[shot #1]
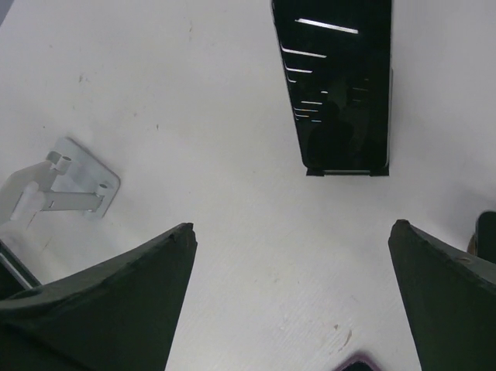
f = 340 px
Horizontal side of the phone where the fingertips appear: left
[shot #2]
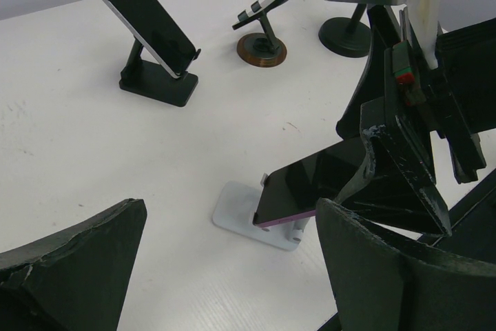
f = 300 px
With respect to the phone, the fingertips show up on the right side of the frame.
